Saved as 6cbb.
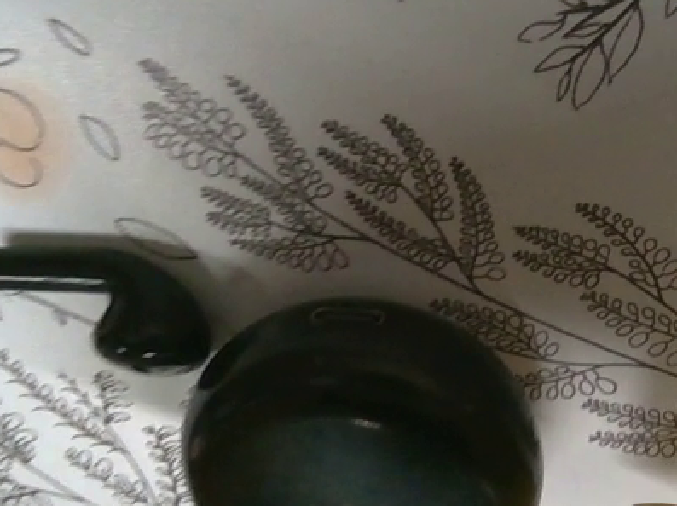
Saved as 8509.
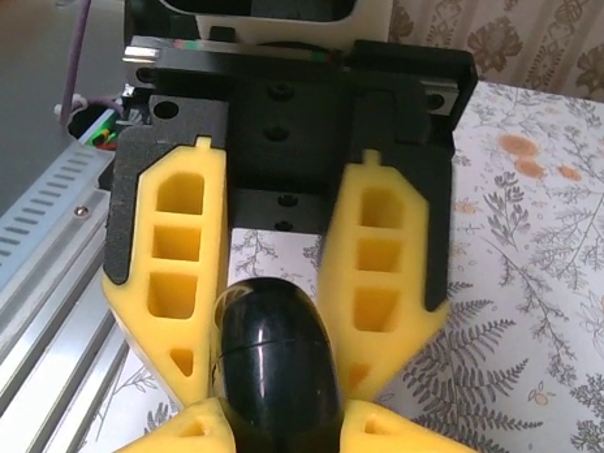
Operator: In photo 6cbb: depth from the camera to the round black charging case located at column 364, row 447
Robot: The depth of the round black charging case located at column 364, row 447 is 3.1 inches.
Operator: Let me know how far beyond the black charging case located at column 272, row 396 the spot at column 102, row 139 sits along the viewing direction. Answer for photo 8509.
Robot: Compared with the black charging case located at column 272, row 396, the spot at column 102, row 139 is farther from the lens by 13.9 inches.
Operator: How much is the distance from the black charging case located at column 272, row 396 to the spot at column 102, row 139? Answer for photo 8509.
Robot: A straight line from the black charging case located at column 272, row 396 to the spot at column 102, row 139 would be 16.0 inches long.
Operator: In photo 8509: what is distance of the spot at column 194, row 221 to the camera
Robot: The spot at column 194, row 221 lies at roughly 4.6 inches from the camera.
